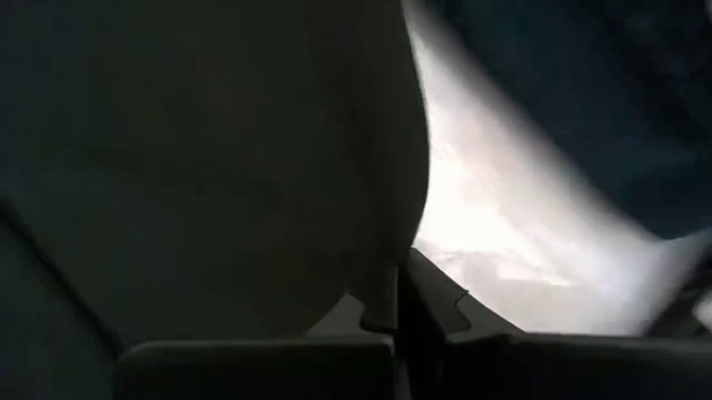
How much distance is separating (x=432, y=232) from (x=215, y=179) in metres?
0.11

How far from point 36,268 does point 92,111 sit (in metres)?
0.07

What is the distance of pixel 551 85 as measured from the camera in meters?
0.17

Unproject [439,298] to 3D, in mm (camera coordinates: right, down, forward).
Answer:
(17, 19, 72)

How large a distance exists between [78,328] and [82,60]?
0.11 meters

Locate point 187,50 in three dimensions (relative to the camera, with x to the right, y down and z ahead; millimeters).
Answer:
(-68, -62, 146)

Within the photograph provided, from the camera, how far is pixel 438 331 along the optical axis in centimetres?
6.2

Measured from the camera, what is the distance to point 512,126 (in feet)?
0.61

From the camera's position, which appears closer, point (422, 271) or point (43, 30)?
point (422, 271)

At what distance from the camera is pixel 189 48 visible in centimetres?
14.6

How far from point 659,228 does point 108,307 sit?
27.5 cm

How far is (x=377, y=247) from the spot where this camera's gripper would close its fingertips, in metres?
0.05

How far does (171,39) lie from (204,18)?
0.051 ft

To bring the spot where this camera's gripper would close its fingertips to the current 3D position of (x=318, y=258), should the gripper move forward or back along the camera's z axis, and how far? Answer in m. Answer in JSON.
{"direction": "forward", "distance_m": 0.048}

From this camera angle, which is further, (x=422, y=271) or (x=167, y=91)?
(x=167, y=91)

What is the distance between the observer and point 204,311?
159 millimetres

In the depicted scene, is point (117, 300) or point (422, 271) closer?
point (422, 271)

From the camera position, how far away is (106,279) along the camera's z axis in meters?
0.16

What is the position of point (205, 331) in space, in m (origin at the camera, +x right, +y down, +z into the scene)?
(-0.067, 0.058, 0.160)

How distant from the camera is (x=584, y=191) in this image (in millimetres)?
188

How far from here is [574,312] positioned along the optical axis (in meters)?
0.19

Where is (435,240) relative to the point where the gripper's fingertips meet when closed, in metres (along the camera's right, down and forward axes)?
(0.031, 0.002, 0.077)

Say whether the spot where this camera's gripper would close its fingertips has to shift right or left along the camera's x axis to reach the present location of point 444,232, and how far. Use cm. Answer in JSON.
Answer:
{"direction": "right", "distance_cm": 3.6}

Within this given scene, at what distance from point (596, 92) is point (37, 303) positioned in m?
0.27

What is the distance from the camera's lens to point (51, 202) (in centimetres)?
15.1
